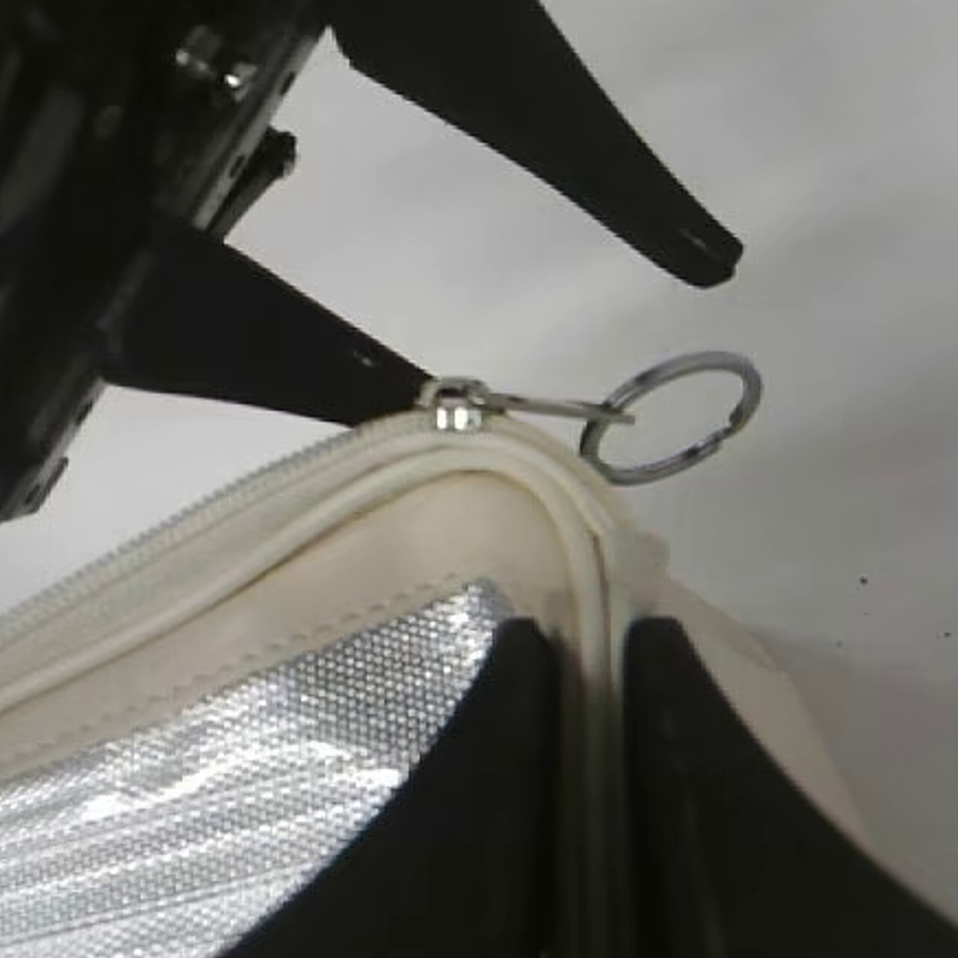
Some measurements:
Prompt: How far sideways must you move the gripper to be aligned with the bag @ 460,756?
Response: 1.1 cm left

